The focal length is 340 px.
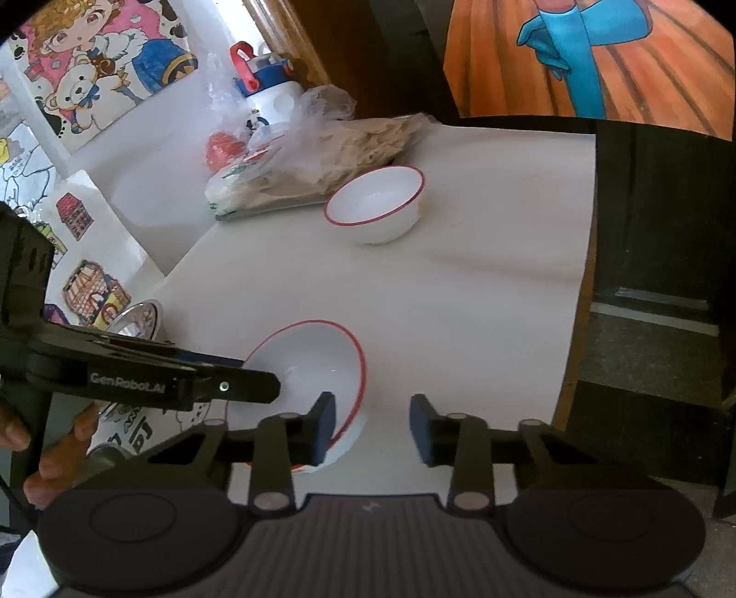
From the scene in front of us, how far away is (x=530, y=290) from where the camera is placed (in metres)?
0.193

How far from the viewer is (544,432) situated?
0.260 feet

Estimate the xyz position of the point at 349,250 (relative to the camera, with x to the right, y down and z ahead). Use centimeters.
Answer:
(-1.9, -6.1, 29.3)

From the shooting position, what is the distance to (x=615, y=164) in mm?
509

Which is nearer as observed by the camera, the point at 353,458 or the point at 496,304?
the point at 353,458

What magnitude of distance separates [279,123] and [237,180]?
0.104 meters

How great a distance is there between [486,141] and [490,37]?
332 mm

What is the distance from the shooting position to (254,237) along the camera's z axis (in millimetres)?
391

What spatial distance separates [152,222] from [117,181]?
0.279ft

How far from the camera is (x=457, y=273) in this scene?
0.745ft

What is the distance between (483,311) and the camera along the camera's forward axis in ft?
0.652

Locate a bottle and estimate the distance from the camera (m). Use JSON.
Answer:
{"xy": [267, 92], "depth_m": 0.398}

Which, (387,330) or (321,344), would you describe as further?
(387,330)

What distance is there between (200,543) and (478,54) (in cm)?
72.3

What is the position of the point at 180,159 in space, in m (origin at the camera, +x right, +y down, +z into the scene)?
(-0.290, -0.243, 0.417)

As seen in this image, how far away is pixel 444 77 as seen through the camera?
0.551 meters

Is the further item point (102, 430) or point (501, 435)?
point (102, 430)

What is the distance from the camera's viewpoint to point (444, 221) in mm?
268
